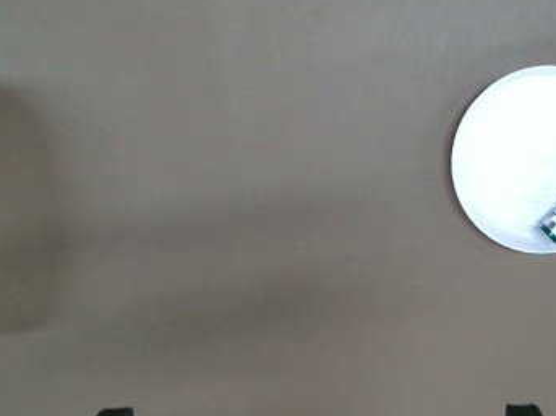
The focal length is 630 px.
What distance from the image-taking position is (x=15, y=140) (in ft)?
2.164

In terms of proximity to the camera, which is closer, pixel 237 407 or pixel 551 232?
pixel 551 232

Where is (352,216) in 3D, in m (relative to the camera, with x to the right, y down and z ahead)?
(0.076, 0.008, 0.632)

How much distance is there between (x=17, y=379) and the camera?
2.310ft

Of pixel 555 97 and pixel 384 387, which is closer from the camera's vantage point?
pixel 555 97

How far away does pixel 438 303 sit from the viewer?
63.7 cm

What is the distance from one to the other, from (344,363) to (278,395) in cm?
7.9

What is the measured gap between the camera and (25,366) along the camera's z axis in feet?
2.298

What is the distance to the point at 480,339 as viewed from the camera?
2.093 ft

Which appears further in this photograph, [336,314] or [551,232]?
[336,314]

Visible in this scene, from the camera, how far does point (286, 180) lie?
63.4 cm

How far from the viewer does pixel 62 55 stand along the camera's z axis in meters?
0.640

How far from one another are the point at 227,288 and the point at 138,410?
0.545 feet

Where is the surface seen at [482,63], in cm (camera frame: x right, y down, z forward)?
(20.0, -14.2, 59.2)

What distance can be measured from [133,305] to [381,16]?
38.6cm

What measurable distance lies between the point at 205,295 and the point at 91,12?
0.989 ft

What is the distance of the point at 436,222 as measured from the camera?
24.52 inches
